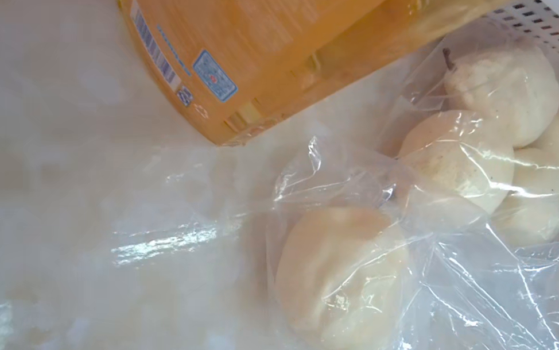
Looking through the camera, the spot at (45,302) is about 18.2 cm away.
The z-distance from the camera to the spot at (404,26) is 9.3 cm.
Of the spot at (111,285) and the spot at (267,322), the lower depth value goes to the spot at (111,285).
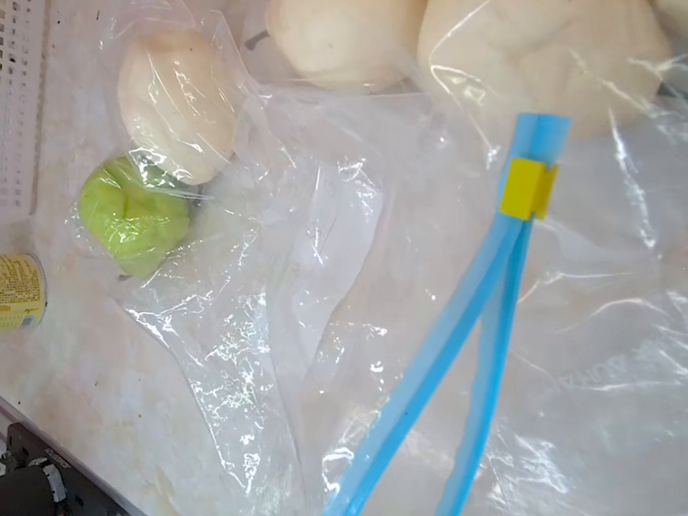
Looking through the camera, the spot at (125,375) is about 40.5 cm away.
The z-distance from the camera to the spot at (620,490) is 21.1 cm.
Of the spot at (320,185) and the spot at (19,317), the lower depth value goes to the spot at (320,185).
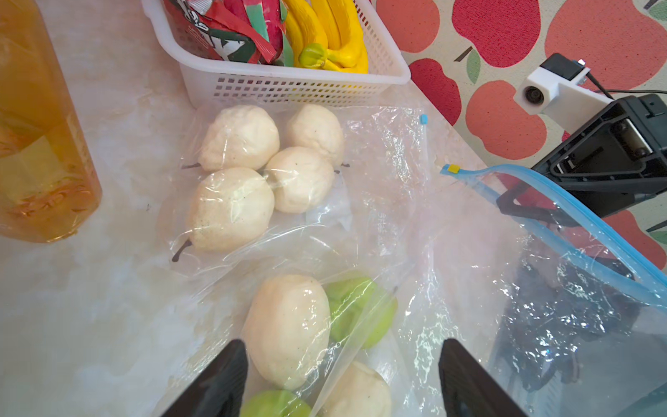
Looking through the camera, the spot at (539,34) is about 51.7 cm away.
The z-distance from the camera to the spot at (218,69) is 26.7 cm.
Of the spot at (542,104) and the spot at (125,138), the lower depth value goes to the spot at (542,104).
